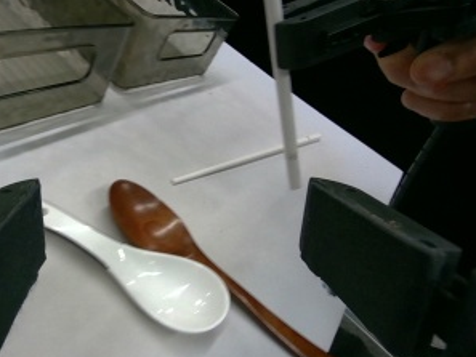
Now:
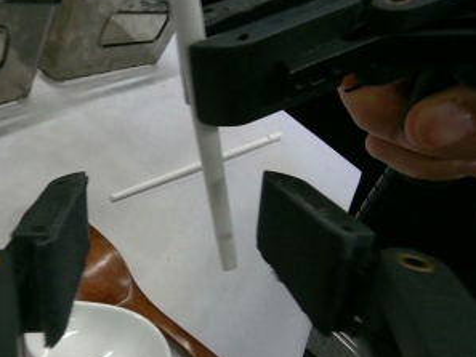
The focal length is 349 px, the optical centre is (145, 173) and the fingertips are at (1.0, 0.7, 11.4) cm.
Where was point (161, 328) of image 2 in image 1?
[219, 278]
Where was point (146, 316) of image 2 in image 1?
[207, 267]
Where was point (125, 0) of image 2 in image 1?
[181, 21]
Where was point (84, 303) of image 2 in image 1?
[158, 254]
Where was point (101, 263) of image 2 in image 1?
[169, 227]
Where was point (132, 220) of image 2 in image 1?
[190, 199]
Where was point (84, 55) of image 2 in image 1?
[145, 67]
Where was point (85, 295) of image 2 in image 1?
[158, 248]
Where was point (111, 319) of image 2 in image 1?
[181, 266]
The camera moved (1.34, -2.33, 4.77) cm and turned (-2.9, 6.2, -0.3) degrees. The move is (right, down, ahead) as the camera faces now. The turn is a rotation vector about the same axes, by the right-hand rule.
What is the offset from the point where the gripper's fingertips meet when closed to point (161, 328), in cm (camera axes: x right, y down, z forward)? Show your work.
In image 1: (219, 278)
Lens distortion: small
Without the rotation = (219, 278) rotated by (2.9, -6.2, 0.3) degrees = (179, 258)
Disparity in y = 258 - 328 = -70 px
Pixels from centre = 258 - 173 = 85 px
Depth = (focal length × move down - pixels from centre × move ahead) / disparity = (349 × (-2.33) - 85 × 4.77) / (-70) = (-813.17 - 405.45) / (-70) = -1218.62 / (-70) = 17.4 cm
Right of the camera = (x - centre x) × depth / focal length = (161 - 145) × 17.4 / 349 = 0.8 cm
Down from the camera = (y - centre y) × depth / focal length = (328 - 173) × 17.4 / 349 = 7.7 cm
From the fingertips = (right, down, depth) - fingertips = (0.8, 7.7, 17.4) - (1.0, 0.7, 11.4) = (-0.2, 7.0, 6.0) cm
Is that point where the fingertips would close? no
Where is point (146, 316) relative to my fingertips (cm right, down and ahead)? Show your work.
In image 1: (207, 267)
Lens distortion: small
Without the rotation = (207, 267) rotated by (2.9, -6.2, 0.3) degrees = (168, 247)
Disparity in y = 247 - 316 = -69 px
Pixels from centre = 247 - 173 = 74 px
Depth = (focal length × move down - pixels from centre × move ahead) / disparity = (349 × (-2.33) - 74 × 4.77) / (-69) = (-813.17 - 352.98) / (-69) = -1166.15 / (-69) = 16.9 cm
Right of the camera = (x - centre x) × depth / focal length = (146 - 145) × 16.9 / 349 = 0.0 cm
Down from the camera = (y - centre y) × depth / focal length = (316 - 173) × 16.9 / 349 = 6.9 cm
From the fingertips = (right, down, depth) - fingertips = (0.0, 6.9, 16.9) - (1.0, 0.7, 11.4) = (-1.0, 6.2, 5.5) cm
Is that point where the fingertips would close? no
